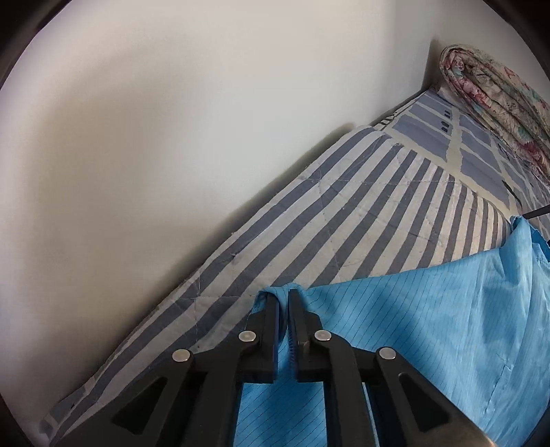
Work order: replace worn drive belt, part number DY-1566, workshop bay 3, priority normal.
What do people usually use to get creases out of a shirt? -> An iron
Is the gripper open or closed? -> The gripper is nearly closed, with its fingers pinching some fabric.
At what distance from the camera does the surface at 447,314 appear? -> Roughly 11.3 centimeters.
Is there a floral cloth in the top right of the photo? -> Yes, there is.
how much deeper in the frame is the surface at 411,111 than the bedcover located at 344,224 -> Roughly 18.5 centimeters.
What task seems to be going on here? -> A piece of light blue fabric is being handled, perhaps to fold or spread it out.
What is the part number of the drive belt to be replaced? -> DY-1566
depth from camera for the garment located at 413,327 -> Roughly 10.8 centimeters.
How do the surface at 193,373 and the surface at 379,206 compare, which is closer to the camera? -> The surface at 193,373.
